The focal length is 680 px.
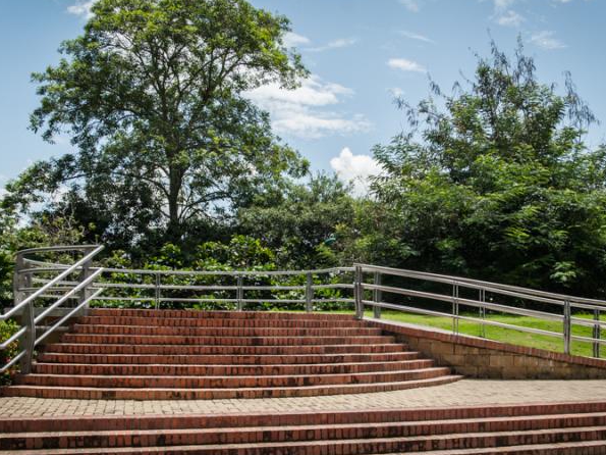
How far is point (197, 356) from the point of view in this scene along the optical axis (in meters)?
10.4

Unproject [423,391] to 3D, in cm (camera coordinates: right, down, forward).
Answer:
(180, 245, 1032)

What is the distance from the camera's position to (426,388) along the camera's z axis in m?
10.7

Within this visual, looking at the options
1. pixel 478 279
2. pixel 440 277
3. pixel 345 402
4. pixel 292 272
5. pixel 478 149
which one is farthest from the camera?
pixel 478 149

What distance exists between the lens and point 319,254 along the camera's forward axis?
83.7 feet

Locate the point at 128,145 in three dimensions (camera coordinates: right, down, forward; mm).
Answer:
(-6642, -3126, 25958)

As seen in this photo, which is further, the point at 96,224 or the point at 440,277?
the point at 96,224

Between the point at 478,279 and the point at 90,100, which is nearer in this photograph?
the point at 478,279

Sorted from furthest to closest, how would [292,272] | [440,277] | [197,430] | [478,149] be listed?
[478,149] > [292,272] > [440,277] > [197,430]

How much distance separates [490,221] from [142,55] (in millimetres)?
15496

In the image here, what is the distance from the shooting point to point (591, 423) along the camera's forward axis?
888 cm

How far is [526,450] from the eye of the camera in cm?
792

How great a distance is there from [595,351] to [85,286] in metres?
9.18

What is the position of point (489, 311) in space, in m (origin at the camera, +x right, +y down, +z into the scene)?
(5.65, 2.55, 20.91)

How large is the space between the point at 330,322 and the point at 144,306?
19.8 feet

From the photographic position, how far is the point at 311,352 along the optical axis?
11202 mm

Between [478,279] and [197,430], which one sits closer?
[197,430]

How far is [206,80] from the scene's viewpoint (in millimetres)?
28780

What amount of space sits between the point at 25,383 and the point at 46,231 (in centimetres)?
1412

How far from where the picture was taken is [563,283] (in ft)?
67.3

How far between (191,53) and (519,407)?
22527mm

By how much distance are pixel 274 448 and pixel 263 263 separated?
552 inches

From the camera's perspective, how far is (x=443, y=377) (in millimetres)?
11321
